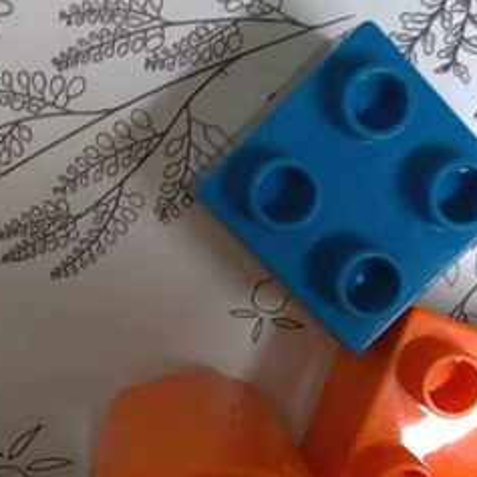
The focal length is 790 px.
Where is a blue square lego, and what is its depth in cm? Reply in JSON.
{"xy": [359, 186], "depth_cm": 10.1}
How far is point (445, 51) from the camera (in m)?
0.118
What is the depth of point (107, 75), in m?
0.116
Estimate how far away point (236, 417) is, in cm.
10.3
